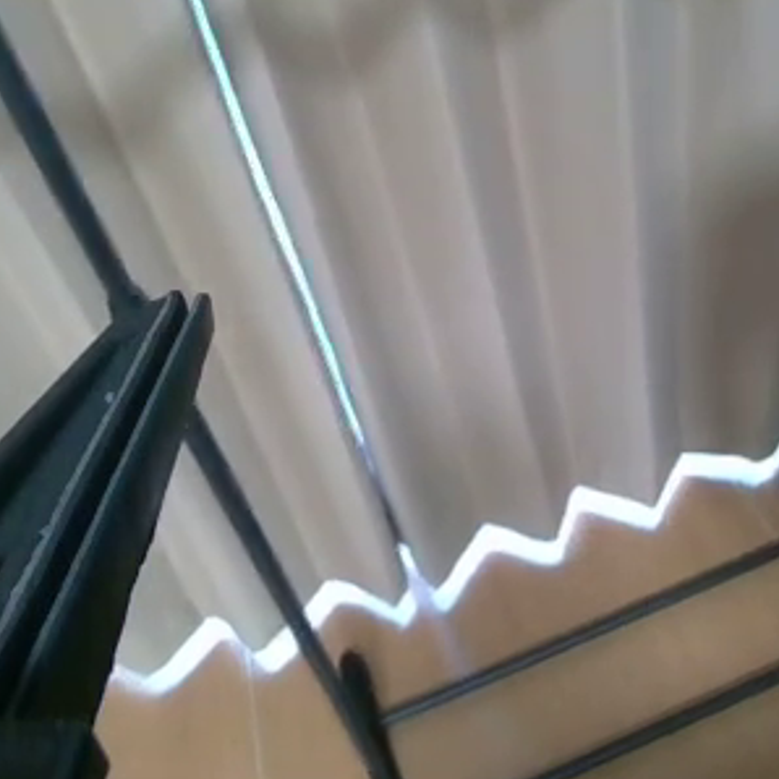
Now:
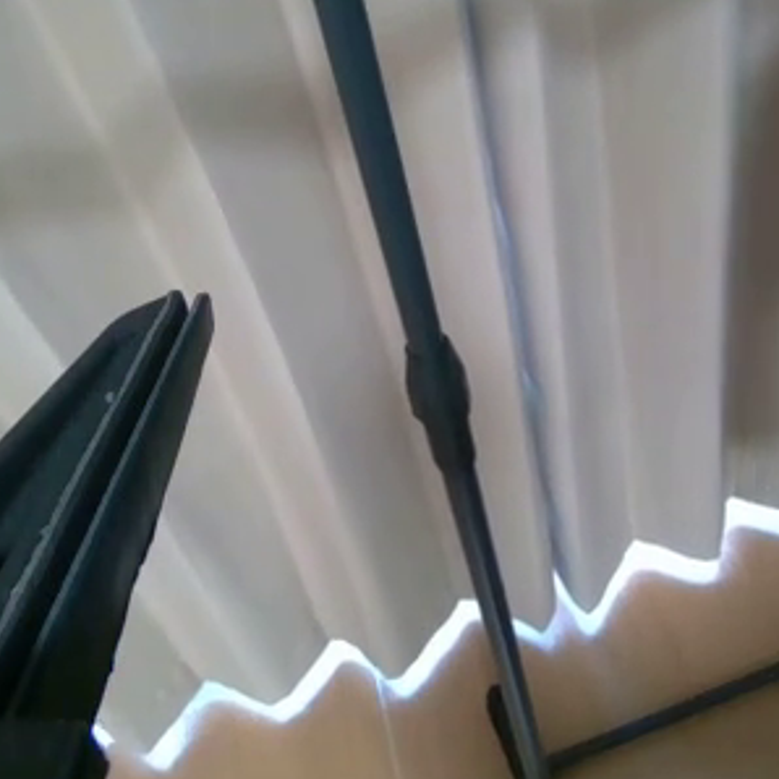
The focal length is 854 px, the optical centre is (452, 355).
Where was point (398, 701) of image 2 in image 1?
[262, 671]
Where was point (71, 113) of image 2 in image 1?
out of view
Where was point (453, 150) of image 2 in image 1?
[210, 158]
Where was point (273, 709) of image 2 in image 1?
[149, 681]
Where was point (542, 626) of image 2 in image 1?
[394, 598]
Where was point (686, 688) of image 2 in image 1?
[519, 648]
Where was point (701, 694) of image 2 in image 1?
[530, 651]
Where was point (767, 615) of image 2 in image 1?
[596, 582]
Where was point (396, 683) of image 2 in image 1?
[260, 654]
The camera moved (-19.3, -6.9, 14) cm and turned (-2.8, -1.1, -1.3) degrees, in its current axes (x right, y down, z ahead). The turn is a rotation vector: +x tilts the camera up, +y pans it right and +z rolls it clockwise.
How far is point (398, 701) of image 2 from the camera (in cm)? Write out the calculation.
In image 1: (262, 671)
Lens distortion: small
Corrected for the turn = (262, 671) rotated by (2.8, 1.1, 1.3) degrees = (276, 619)
Shift in x = 276 - 398 = -122 px
Pixels from centre = 276 - 452 = -176 px
Depth = (focal length * move right - pixels from centre * move ahead) / shift = (854 * (-19.3) - (-176) * 14) / (-122) = (-16482.2 - (-2464)) / (-122) = -14018.2 / (-122) = 114.9 cm
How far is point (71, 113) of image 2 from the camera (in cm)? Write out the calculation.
In image 1: out of view, so can't triangulate
Depth by eye: about 51.6 cm
